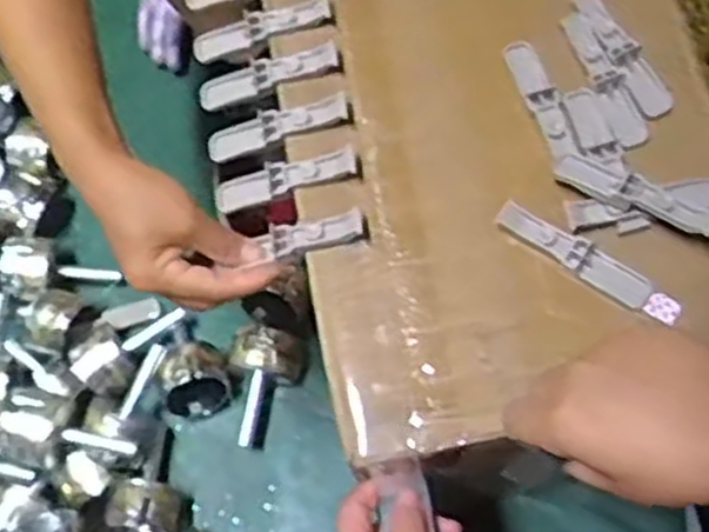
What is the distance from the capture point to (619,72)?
0.58 metres

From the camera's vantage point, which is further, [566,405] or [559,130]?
[559,130]

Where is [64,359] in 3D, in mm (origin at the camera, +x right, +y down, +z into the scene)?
(-262, 84, 809)

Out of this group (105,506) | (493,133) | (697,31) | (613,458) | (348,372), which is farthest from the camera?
(697,31)

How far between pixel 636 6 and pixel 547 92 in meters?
0.10

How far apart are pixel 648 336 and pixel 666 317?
0.14 m

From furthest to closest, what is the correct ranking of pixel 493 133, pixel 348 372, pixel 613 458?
1. pixel 493 133
2. pixel 348 372
3. pixel 613 458

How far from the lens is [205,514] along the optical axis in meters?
0.81

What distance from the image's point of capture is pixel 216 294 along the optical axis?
544mm

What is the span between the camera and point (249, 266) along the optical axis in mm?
555

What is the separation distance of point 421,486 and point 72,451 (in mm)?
367

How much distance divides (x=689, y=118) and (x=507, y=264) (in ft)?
0.53

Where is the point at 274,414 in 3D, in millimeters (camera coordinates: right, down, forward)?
(-75, 139, 834)

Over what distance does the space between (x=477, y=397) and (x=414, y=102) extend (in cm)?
20.2

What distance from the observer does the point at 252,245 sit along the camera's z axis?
56.4 cm

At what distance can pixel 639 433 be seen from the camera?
38.4cm

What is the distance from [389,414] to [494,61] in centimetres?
24.8

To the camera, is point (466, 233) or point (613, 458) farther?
point (466, 233)

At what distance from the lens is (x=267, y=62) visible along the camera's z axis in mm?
603

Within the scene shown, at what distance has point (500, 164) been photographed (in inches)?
22.44

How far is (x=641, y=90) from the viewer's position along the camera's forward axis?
0.58 meters

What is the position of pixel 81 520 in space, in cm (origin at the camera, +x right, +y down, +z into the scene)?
(-23.4, 21.8, 76.8)

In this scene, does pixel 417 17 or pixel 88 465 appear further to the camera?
pixel 88 465
